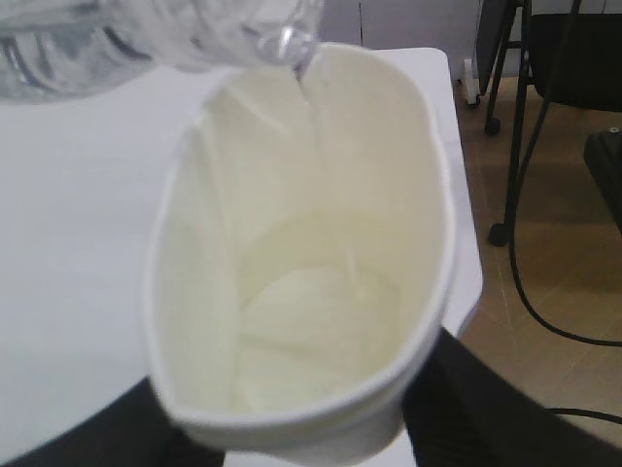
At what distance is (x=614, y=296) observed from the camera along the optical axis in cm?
114.1

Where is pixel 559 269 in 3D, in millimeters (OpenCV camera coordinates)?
(624, 131, 1212)

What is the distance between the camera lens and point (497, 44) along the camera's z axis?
3.690 ft

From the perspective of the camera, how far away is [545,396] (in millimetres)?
991

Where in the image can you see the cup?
(311, 291)

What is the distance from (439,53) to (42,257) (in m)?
0.495

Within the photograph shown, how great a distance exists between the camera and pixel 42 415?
0.974 ft

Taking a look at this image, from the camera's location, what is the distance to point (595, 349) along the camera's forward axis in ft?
3.455

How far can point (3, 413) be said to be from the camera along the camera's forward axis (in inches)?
11.83

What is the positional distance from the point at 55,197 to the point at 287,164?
1.341 ft

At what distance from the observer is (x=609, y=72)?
1.003 m

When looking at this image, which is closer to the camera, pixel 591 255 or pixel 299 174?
pixel 299 174

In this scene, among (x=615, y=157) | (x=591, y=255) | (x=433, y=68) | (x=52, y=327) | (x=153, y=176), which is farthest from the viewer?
(x=591, y=255)

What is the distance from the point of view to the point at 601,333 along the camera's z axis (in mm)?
1078

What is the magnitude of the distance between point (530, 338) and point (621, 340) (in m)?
0.187

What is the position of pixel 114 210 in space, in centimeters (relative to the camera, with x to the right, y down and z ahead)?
(-18.1, -0.7, 44.2)

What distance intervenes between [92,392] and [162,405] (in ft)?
0.879
